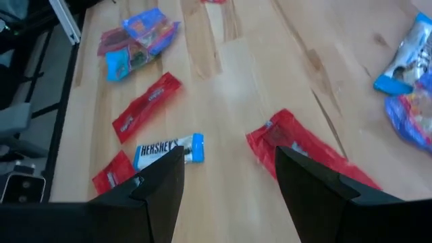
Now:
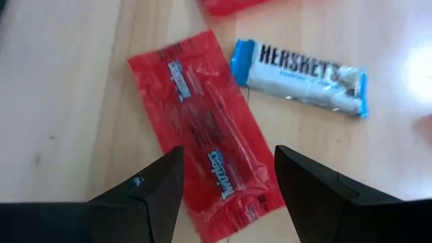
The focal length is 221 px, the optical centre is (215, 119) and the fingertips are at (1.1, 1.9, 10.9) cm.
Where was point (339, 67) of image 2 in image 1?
[178, 140]
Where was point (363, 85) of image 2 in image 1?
[194, 142]
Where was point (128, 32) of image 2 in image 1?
[93, 165]
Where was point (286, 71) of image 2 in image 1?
[153, 154]
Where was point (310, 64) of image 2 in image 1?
[164, 145]
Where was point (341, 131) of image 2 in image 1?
[190, 174]
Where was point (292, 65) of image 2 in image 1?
[156, 150]
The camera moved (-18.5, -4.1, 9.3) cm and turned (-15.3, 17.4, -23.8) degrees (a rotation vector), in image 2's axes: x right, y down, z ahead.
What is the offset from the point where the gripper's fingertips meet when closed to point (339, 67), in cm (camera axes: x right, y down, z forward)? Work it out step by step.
Same point in image 1: (178, 140)
Lens distortion: small
Corrected for the turn = (178, 140) rotated by (15.3, -17.4, 23.8) degrees = (110, 47)
Shift in x = 110 - 339 = -229 px
Pixels from centre = 110 - 215 = -105 px
Depth = (focal length * move right - pixels from centre * move ahead) / shift = (221 * (-18.5) - (-105) * 9.3) / (-229) = (-4088.5 - (-976.5)) / (-229) = -3112 / (-229) = 13.6 cm
Right of the camera: about 7.8 cm
Down from the camera: about -3.2 cm
From the fingertips = (right, down, depth) - fingertips = (7.8, -3.2, 13.6) - (1.1, 1.9, 10.9) = (6.7, -5.1, 2.7) cm
Between the fingers? no
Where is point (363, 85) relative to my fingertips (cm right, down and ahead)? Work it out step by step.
Same point in image 1: (194, 142)
Lens distortion: small
Corrected for the turn = (194, 142) rotated by (15.3, -17.4, 23.8) degrees = (127, 57)
Shift in x = 127 - 363 = -236 px
Pixels from centre = 127 - 215 = -88 px
Depth = (focal length * move right - pixels from centre * move ahead) / shift = (221 * (-18.5) - (-88) * 9.3) / (-236) = (-4088.5 - (-818.4)) / (-236) = -3270.1 / (-236) = 13.9 cm
Right of the camera: about 9.5 cm
Down from the camera: about -2.2 cm
From the fingertips = (right, down, depth) - fingertips = (9.5, -2.2, 13.9) - (1.1, 1.9, 10.9) = (8.4, -4.1, 3.0) cm
Between the fingers? no
